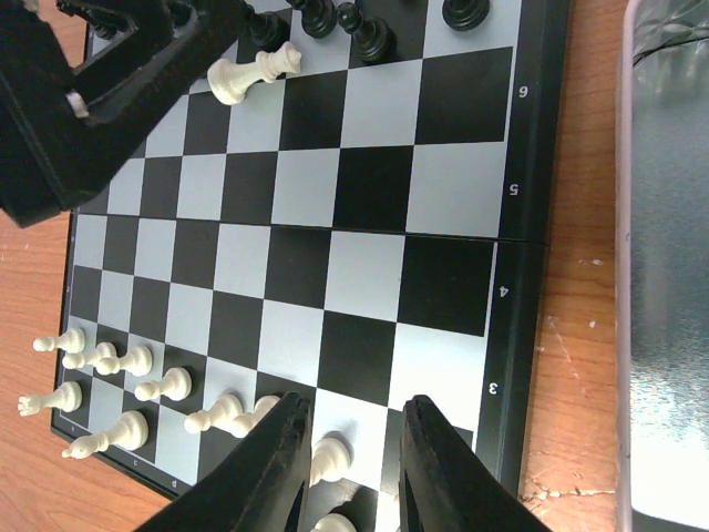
The gap from the gripper tips to the white pawn at x=229, y=80 is around 0.157 metres.
Lining the jaws up with the board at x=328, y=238 requires a translation of 0.013 metres left and 0.002 metres up.
Ignoring sideways offset, the board is ahead of the fingertips along the gripper's pointing direction by 0.089 metres.
